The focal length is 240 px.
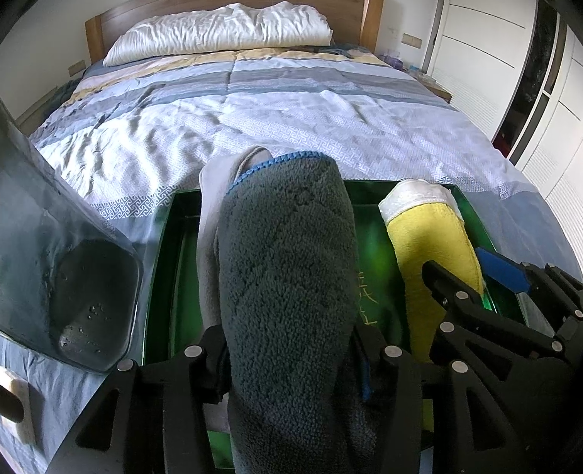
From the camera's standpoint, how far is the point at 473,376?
0.173ft

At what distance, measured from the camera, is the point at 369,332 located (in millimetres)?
89

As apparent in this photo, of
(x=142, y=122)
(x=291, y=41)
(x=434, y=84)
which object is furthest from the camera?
(x=434, y=84)

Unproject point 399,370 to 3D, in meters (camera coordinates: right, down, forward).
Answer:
(0.035, 0.042, 0.063)

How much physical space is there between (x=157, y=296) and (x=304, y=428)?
13.4cm

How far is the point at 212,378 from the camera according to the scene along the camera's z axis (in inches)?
2.63

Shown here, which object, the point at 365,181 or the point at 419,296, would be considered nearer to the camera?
the point at 419,296

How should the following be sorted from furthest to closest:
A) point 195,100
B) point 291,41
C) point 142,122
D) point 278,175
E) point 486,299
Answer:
1. point 291,41
2. point 195,100
3. point 142,122
4. point 486,299
5. point 278,175

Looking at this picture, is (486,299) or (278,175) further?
(486,299)

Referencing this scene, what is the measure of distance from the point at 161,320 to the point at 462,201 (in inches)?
12.24

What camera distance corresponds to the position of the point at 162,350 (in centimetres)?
13.5

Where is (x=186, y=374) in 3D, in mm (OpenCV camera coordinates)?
(-33, 43, 61)

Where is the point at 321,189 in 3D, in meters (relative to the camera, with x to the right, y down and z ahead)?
(0.012, -0.020, 0.097)

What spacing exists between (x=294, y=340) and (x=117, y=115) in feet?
1.981

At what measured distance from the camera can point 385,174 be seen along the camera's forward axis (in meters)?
0.274

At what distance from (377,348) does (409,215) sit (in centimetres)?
13.0

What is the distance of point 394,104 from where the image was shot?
0.448m

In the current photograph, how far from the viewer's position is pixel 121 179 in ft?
0.821

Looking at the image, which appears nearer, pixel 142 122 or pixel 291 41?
pixel 142 122

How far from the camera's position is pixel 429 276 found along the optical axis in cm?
13.6

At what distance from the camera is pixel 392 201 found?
19.3 cm

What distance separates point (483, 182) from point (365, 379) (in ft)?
1.289

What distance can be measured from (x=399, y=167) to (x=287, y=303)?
27.6cm
